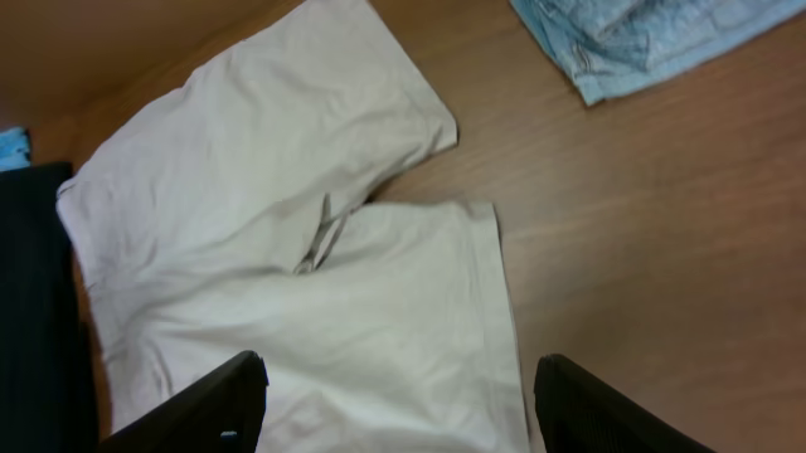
Q: Depth estimate for the greyish-blue cloth located at x=622, y=44, please. [centimeters]
A: ~36.8 centimetres
Q: how much do i slide the jaws over and up or down so they're lined up on the greyish-blue cloth located at x=622, y=44
[centimeters]
A: 20.0 centimetres to the right, 6.8 centimetres up
